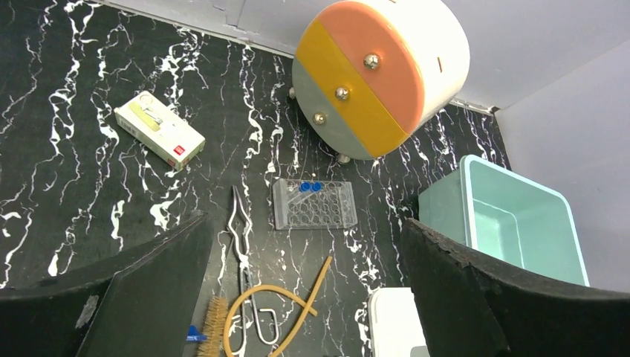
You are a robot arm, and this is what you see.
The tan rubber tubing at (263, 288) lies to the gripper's left.
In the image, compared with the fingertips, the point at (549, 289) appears lower.
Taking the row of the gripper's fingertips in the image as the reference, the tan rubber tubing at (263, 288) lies below it.
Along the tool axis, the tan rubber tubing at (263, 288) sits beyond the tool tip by 9.4 cm.
